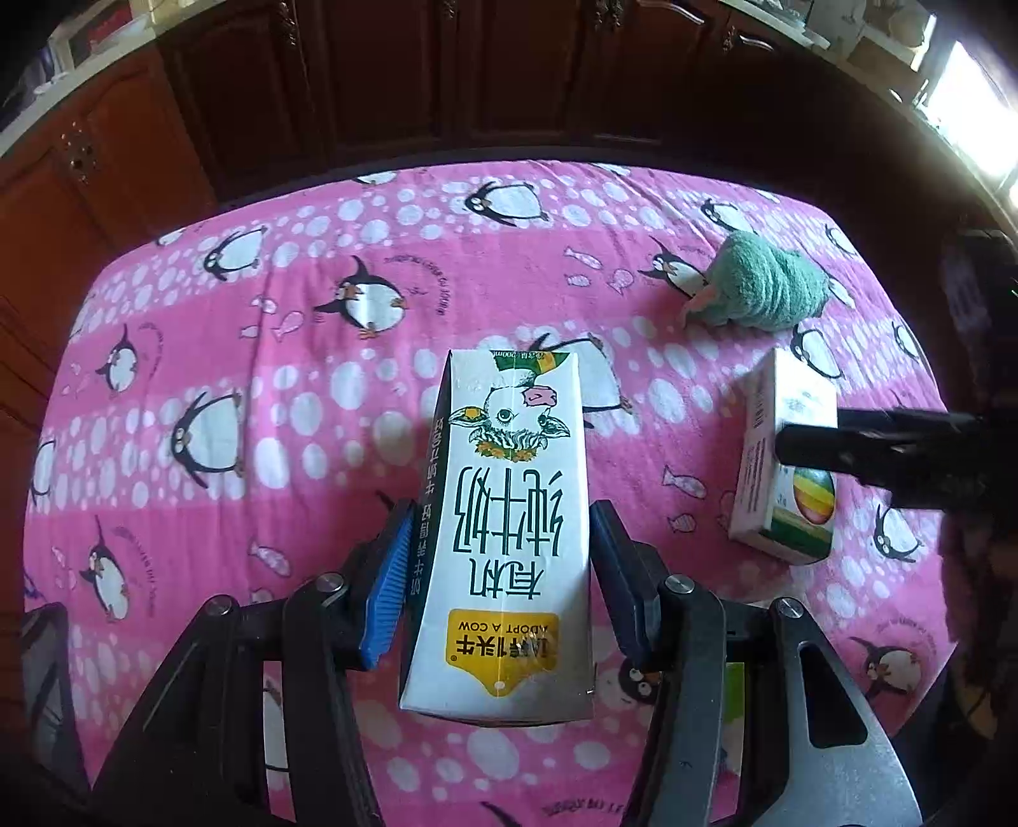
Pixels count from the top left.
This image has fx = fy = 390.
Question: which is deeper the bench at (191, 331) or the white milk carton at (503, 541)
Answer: The bench sits farther back.

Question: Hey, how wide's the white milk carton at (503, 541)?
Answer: Roughly 44 mm.

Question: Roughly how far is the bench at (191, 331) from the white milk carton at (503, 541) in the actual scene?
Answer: That's roughly 228 mm.

